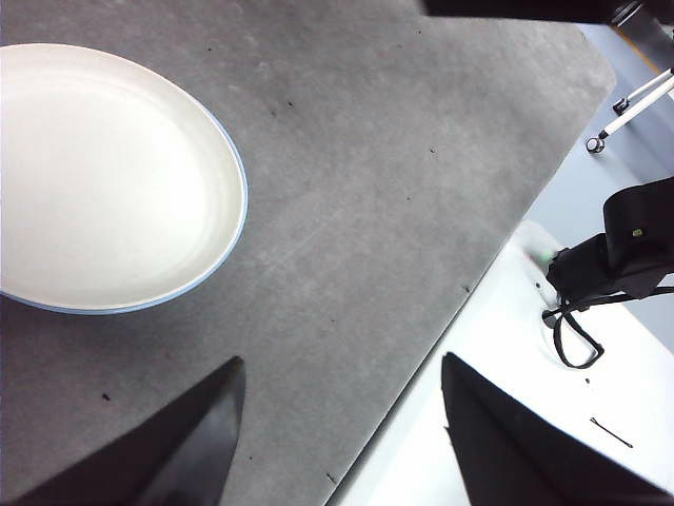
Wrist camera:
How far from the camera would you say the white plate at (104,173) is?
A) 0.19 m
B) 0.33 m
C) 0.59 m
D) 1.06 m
B
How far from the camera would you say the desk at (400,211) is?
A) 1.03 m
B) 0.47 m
B
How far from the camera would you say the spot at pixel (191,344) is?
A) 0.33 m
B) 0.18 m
A
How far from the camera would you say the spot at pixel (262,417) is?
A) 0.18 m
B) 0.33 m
B
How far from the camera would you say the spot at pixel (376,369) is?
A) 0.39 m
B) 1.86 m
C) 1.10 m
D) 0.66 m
A
